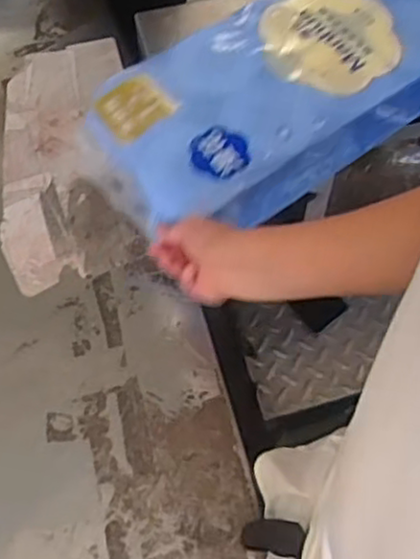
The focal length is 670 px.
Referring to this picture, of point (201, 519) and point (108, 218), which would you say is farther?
point (108, 218)

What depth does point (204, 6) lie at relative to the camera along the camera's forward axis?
0.953 meters

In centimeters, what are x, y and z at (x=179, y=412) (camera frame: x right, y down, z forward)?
(-3.2, 13.6, 78.1)

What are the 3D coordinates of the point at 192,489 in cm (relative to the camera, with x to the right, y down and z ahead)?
(-1.8, 20.5, 75.2)

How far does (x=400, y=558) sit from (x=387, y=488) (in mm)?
25

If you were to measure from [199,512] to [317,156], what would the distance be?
1.265 feet

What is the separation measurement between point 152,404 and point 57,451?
0.109m

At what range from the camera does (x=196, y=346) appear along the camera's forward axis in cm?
81.5

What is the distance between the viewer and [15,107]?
3.110 feet

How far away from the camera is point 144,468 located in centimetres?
75.9

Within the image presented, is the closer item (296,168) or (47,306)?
(296,168)

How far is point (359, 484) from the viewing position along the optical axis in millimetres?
324

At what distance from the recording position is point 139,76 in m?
0.737

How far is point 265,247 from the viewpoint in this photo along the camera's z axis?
586 millimetres

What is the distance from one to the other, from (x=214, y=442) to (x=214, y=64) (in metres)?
0.411

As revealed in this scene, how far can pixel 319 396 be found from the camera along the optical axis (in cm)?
109.0

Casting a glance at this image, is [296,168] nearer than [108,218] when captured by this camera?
Yes

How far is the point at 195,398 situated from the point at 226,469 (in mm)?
78

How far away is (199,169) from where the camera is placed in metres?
0.692

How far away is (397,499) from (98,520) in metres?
0.498

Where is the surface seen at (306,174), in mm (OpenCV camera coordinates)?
(109, -121, 754)
